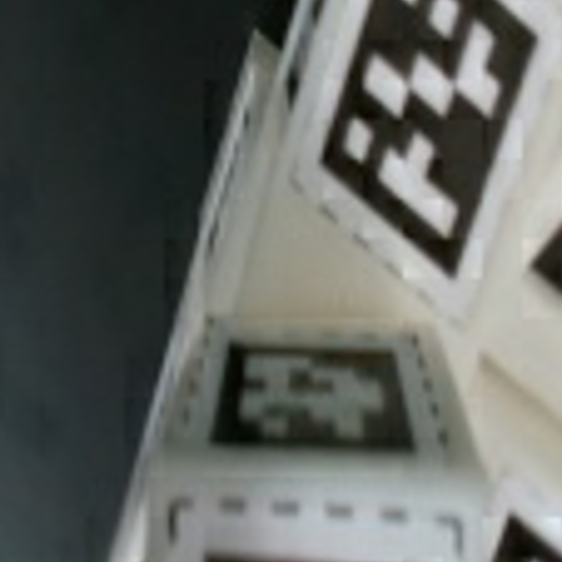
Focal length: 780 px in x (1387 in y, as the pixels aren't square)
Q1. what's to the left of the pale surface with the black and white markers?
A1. A plain dark area is to the left of it.

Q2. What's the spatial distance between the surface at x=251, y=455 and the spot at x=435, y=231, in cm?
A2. It's about 4.2 cm.

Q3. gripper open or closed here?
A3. Can't tell, no clear jaws in view

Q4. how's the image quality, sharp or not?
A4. It's blurry and low resolution, with blocky compression artifacts.

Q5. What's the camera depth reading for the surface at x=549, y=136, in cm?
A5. It's 10.2 cm away.

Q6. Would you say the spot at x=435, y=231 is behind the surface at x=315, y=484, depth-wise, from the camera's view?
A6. yes

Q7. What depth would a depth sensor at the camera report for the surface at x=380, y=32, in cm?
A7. Around 9.9 cm.

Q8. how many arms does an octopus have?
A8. Eight

